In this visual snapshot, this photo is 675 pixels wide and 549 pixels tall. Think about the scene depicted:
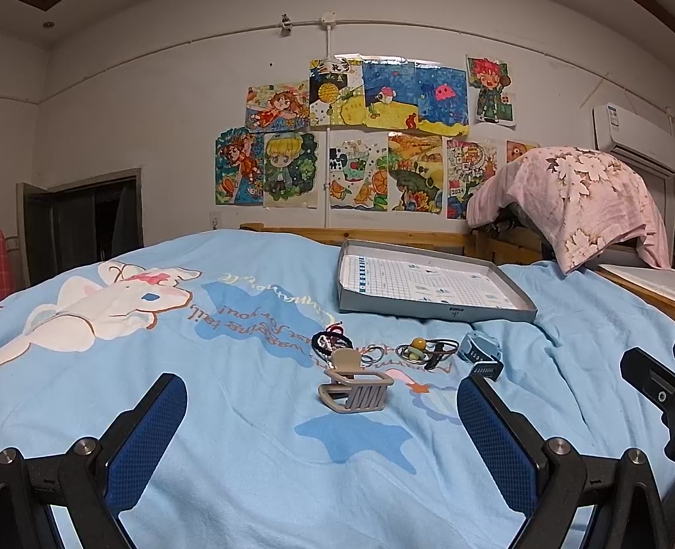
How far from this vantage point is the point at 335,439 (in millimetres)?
208

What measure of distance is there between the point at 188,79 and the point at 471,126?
140.6 cm

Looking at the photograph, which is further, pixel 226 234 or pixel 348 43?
pixel 348 43

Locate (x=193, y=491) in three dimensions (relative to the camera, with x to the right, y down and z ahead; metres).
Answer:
(-0.077, 0.116, 0.134)

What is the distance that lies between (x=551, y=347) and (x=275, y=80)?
58.94 inches

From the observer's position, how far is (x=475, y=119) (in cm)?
129.6

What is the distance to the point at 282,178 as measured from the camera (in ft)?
4.64

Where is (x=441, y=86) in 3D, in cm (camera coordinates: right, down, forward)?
(48.6, -86.8, 127.4)

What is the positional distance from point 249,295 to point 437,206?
1162 millimetres

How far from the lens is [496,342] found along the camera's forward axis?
370mm

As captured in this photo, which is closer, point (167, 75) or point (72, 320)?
point (72, 320)

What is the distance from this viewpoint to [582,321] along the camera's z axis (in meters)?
0.41

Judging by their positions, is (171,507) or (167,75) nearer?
(171,507)

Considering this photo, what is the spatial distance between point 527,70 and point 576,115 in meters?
0.35

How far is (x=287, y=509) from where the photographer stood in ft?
0.46

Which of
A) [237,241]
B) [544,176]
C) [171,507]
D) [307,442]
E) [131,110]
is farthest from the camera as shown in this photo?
[131,110]

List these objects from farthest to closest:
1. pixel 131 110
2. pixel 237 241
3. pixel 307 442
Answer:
pixel 131 110, pixel 237 241, pixel 307 442

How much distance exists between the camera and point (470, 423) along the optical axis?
0.10 m

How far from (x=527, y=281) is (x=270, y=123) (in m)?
1.25

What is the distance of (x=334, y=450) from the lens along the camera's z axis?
19.6 cm

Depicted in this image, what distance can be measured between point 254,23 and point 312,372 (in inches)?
67.24

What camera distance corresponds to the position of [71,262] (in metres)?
1.65

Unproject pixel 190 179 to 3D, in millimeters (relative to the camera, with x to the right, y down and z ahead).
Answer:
(-714, -474, 1440)
